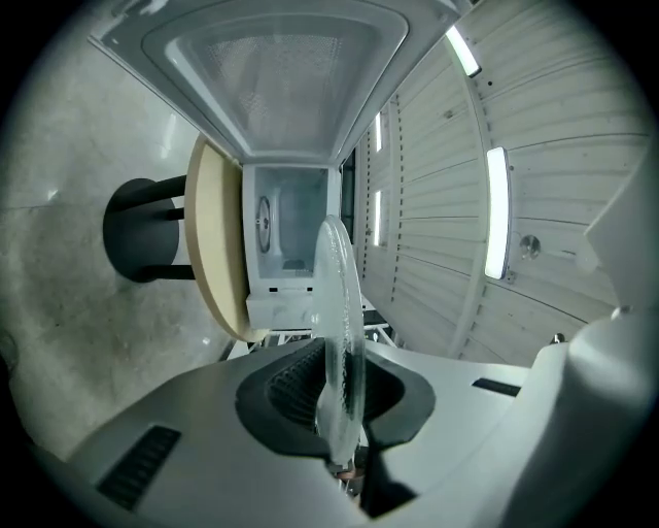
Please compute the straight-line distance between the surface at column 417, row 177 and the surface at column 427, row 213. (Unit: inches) roughly 31.6 inches
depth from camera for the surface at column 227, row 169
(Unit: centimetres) roughly 27.5 centimetres
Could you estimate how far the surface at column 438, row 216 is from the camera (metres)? roughly 2.209 metres
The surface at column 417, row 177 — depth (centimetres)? roughly 258.1 centimetres
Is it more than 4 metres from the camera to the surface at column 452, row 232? no
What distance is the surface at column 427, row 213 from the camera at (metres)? roughly 2.439 metres
